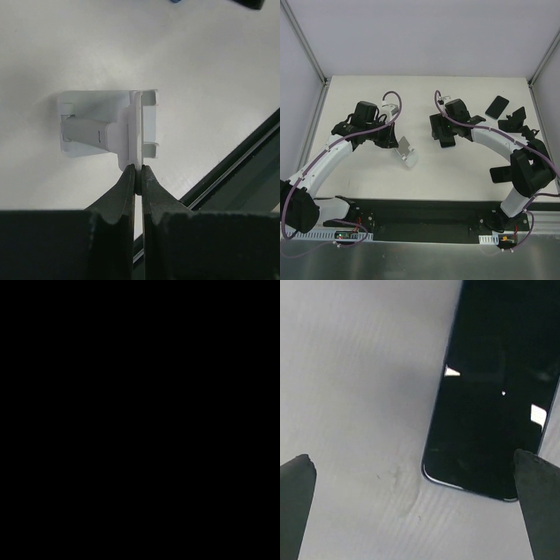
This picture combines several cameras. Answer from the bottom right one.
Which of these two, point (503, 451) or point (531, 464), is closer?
point (531, 464)

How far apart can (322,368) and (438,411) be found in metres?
0.084

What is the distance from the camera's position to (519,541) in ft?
0.768

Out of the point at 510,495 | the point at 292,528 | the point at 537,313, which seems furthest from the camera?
the point at 510,495

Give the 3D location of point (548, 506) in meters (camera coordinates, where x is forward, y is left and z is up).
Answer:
(0.112, -0.042, -0.028)

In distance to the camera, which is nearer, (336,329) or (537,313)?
(537,313)

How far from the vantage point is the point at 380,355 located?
0.747 ft

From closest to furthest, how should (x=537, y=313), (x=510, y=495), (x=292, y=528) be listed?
(x=292, y=528) → (x=537, y=313) → (x=510, y=495)

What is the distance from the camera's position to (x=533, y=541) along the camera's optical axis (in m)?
0.128

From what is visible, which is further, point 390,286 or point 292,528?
point 390,286

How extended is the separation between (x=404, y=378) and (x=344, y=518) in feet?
0.363

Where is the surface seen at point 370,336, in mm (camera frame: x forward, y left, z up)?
(226, 33, 55)

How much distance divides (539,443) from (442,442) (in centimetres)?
6.1

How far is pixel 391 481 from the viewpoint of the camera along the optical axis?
9.44 inches

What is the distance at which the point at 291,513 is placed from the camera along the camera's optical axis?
0.122m

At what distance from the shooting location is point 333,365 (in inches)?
9.16

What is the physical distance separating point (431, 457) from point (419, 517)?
0.047 metres

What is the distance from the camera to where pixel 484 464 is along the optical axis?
223mm

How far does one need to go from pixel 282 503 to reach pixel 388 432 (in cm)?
12.5

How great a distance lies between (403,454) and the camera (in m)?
0.236

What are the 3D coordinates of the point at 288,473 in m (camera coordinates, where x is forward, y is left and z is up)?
(0.120, 0.046, -0.019)

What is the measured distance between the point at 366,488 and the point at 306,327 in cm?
11.8

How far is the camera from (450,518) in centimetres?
23.8
